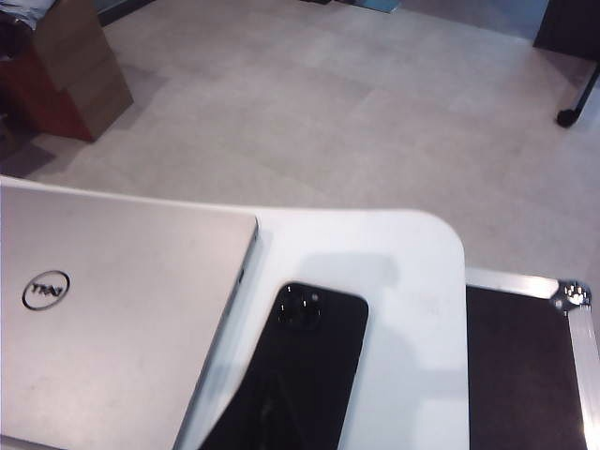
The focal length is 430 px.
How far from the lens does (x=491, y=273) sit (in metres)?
0.601

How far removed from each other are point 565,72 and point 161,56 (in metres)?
1.831

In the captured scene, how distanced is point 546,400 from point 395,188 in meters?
0.982

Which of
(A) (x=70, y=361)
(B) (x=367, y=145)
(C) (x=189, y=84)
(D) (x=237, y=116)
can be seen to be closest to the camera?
(A) (x=70, y=361)

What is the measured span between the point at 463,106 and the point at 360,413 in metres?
1.610

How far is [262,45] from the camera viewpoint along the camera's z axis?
210.8cm

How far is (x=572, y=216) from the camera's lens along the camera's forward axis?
1.297 metres

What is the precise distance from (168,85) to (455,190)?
132.5 centimetres

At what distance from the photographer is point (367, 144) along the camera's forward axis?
61.84 inches

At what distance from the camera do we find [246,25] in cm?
225.8

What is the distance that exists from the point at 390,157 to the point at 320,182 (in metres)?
0.277

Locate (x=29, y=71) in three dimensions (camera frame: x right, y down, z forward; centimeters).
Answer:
(-93.7, -51.6, 145.0)

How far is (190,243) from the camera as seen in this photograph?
0.402 m

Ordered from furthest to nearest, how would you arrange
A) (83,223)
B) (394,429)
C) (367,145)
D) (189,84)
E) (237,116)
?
(189,84), (237,116), (367,145), (83,223), (394,429)

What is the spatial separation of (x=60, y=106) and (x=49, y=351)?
4.939 feet

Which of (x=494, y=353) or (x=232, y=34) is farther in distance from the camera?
(x=232, y=34)

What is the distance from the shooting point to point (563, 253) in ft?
3.979

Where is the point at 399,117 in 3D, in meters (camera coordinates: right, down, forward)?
(0.368, -0.413, 1.666)

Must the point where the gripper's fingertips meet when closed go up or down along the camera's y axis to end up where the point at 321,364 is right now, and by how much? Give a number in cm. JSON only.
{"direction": "down", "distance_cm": 7.0}

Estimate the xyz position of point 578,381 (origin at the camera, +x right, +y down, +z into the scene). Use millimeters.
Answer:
(318, 183, 497)

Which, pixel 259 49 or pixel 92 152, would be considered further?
pixel 259 49

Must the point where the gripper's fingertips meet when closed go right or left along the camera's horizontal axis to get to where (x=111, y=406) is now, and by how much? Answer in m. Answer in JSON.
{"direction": "left", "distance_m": 0.131}

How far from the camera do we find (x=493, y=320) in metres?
0.554

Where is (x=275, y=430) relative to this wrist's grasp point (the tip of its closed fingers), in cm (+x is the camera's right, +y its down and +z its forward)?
(0.3, 0.1, -1.7)

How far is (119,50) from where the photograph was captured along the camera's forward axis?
2168mm

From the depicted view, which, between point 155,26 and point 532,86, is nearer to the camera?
point 532,86

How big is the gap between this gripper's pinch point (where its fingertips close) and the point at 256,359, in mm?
249
